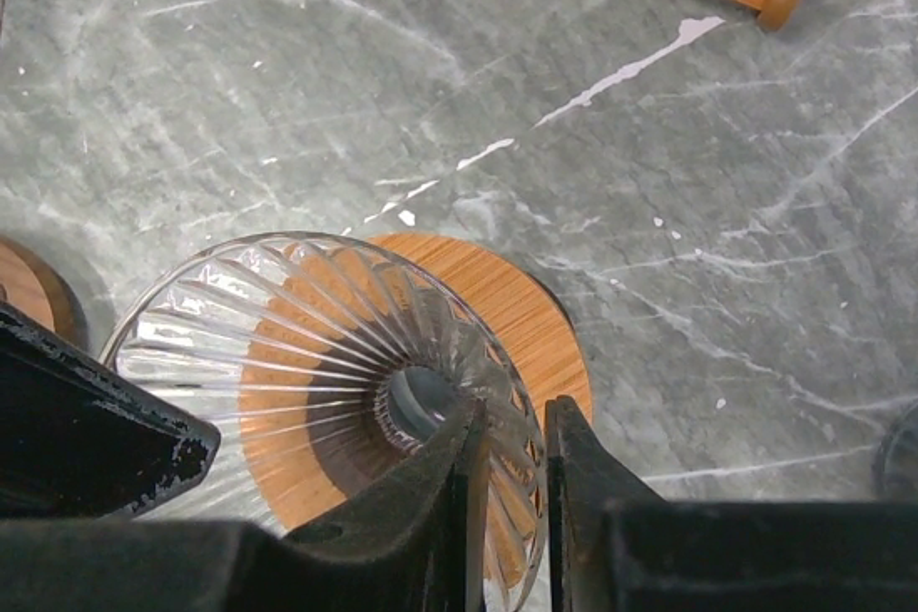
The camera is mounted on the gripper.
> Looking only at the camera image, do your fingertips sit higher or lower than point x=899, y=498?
higher
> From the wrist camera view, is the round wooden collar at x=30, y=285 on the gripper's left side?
yes
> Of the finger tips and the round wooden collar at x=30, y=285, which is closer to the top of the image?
the round wooden collar at x=30, y=285
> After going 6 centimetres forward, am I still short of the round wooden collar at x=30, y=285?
yes
